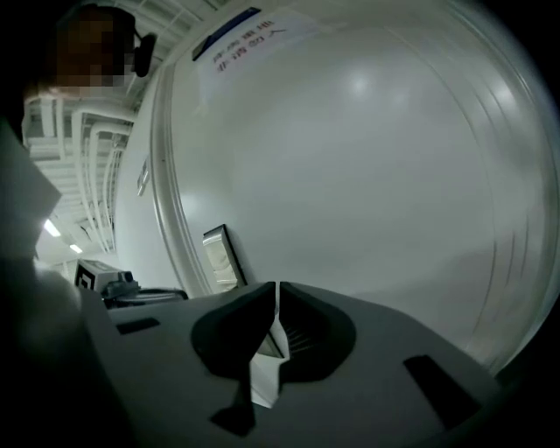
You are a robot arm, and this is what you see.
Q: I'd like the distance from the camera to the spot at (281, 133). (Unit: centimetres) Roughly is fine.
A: I'd estimate 17 centimetres.
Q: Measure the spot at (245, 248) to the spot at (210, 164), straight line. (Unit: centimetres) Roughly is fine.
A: 18 centimetres
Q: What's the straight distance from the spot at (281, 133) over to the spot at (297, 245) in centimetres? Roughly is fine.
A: They're about 16 centimetres apart.
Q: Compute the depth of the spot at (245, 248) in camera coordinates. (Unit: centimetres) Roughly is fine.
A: Estimated at 23 centimetres.
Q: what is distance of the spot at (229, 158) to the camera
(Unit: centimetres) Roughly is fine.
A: Maybe 21 centimetres.
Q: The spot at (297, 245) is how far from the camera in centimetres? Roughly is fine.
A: About 19 centimetres from the camera.
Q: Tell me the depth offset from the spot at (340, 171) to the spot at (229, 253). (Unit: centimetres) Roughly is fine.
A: 8 centimetres.
